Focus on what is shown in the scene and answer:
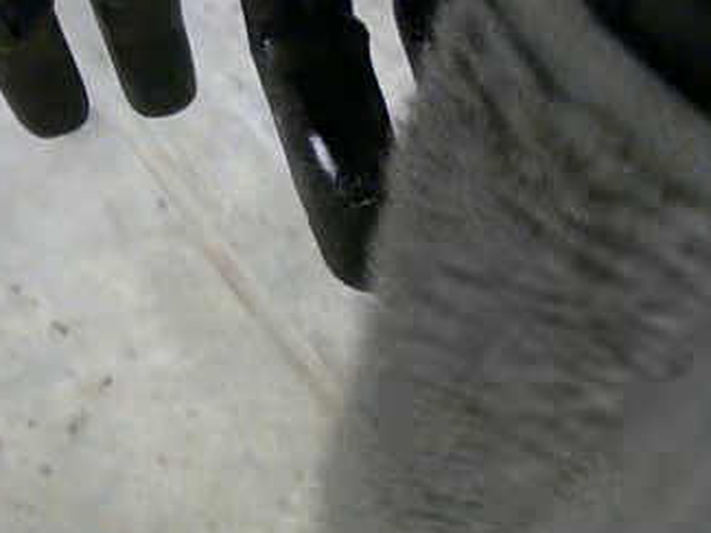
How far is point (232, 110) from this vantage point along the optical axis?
2.787 ft

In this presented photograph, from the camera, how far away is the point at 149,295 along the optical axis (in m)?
0.73

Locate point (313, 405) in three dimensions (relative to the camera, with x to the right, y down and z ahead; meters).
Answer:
(-0.032, 0.110, 0.671)

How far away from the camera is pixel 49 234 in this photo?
75.7 cm

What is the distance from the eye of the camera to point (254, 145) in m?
0.82

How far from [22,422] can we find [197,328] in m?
0.15

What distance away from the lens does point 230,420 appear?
0.66 meters

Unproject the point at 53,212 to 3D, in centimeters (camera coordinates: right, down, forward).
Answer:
(-26.0, -4.4, 77.1)

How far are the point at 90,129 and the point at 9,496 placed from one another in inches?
14.04

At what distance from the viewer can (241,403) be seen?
67.1 cm

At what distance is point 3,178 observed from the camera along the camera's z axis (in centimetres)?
79.0

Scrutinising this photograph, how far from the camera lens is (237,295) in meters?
0.73

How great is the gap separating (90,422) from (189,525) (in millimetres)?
114

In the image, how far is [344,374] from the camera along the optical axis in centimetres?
68.9

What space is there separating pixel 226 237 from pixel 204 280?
0.159 ft

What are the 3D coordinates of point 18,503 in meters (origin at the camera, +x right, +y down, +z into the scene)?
(-0.242, 0.172, 0.619)

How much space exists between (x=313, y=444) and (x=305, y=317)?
0.11 meters
